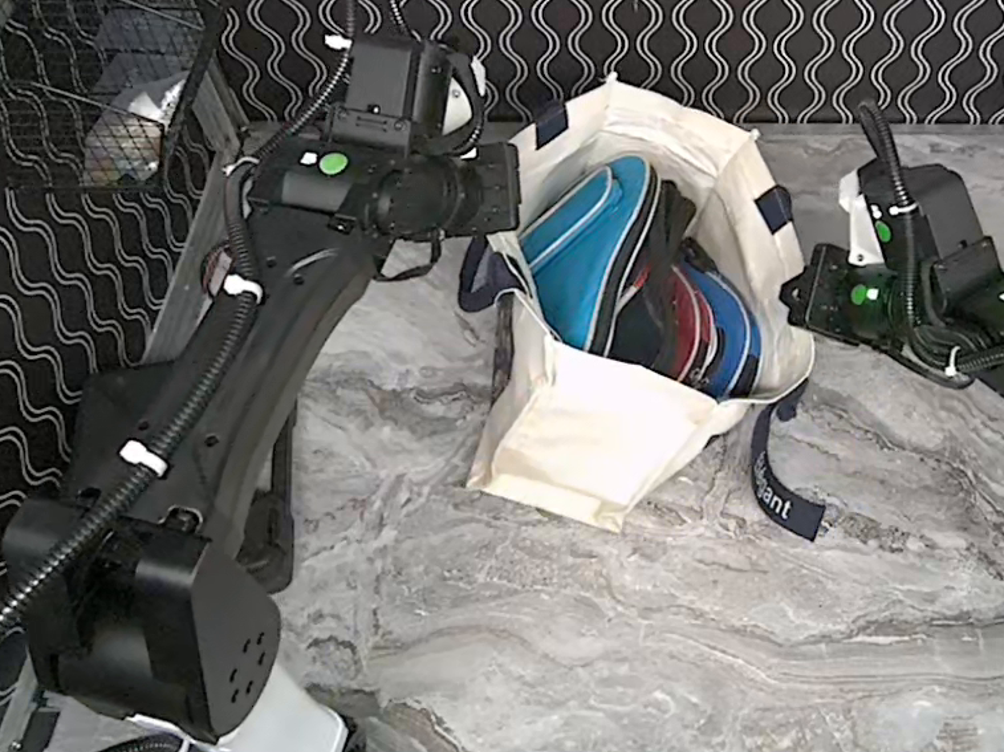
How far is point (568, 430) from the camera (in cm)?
80.8
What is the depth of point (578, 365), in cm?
73.2
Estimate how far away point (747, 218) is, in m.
0.90
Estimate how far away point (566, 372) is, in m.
0.74
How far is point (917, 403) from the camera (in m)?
1.00
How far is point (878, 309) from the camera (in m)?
0.72
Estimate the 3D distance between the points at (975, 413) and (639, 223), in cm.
40.7
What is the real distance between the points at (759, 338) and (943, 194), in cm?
28.9
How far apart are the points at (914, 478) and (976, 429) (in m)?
0.09
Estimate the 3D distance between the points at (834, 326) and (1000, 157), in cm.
56.0
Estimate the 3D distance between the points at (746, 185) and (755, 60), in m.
0.35
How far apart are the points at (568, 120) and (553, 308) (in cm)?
17.3
